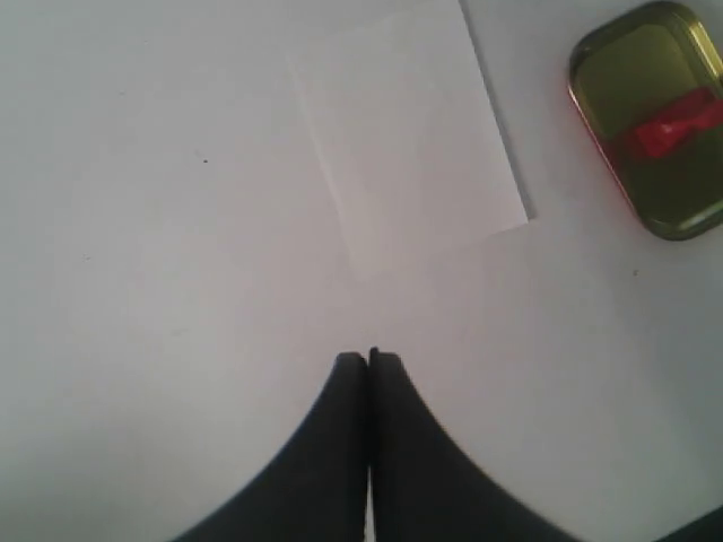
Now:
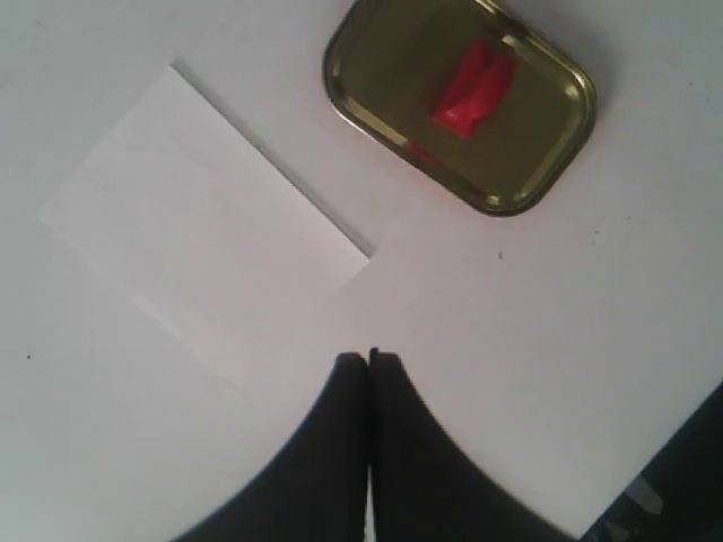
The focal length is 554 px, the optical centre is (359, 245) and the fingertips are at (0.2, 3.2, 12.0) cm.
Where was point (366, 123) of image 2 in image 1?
[583, 107]
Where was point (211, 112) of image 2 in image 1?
[465, 43]
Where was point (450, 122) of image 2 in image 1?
[660, 133]
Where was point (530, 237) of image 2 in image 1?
[672, 267]
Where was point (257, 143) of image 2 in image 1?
[487, 84]
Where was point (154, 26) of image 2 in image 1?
out of view
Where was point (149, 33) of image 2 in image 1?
out of view
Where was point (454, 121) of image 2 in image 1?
[666, 133]
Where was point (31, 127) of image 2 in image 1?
out of view
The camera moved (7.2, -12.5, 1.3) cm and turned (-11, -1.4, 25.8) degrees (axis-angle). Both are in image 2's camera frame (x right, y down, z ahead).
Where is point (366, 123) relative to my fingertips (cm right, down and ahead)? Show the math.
In image 1: (583, 107)
Lens distortion: small
With the camera's turn undone = (583, 107) rotated by (11, 1.4, -25.8) degrees = (503, -110)
Disparity in y = -110 − 123 = -233 px
Pixels from centre = -110 − 245 = -355 px
Depth = (focal length × move down − pixels from centre × move ahead) / disparity = (554 × (-12.5) − (-355) × 1.3) / (-233) = (-6925 − (-461.5)) / (-233) = -6463.5 / (-233) = 27.7 cm
Right of the camera = (x − centre x) × depth / focal length = (366 − 359) × 27.7 / 554 = 0.4 cm
Down from the camera = (y − centre y) × depth / focal length = (123 − 245) × 27.7 / 554 = -6.1 cm
From the fingertips = (right, down, depth) − fingertips = (0.4, -6.1, 27.7) − (0.2, 3.2, 12.0) = (0.2, -9.3, 15.7) cm
Between the fingers? no
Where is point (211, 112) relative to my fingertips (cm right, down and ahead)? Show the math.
In image 1: (465, 43)
Lens distortion: small
With the camera's turn undone = (465, 43) rotated by (11, 1.4, -25.8) degrees = (356, -119)
Disparity in y = -119 − 112 = -231 px
Pixels from centre = -119 − 245 = -364 px
Depth = (focal length × move down − pixels from centre × move ahead) / disparity = (554 × (-12.5) − (-364) × 1.3) / (-231) = (-6925 − (-473.2)) / (-231) = -6451.8 / (-231) = 27.9 cm
Right of the camera = (x − centre x) × depth / focal length = (211 − 359) × 27.9 / 554 = -7.5 cm
Down from the camera = (y − centre y) × depth / focal length = (112 − 245) × 27.9 / 554 = -6.7 cm
From the fingertips = (right, down, depth) − fingertips = (-7.5, -6.7, 27.9) − (0.2, 3.2, 12.0) = (-7.7, -9.9, 15.9) cm
Between the fingers? no
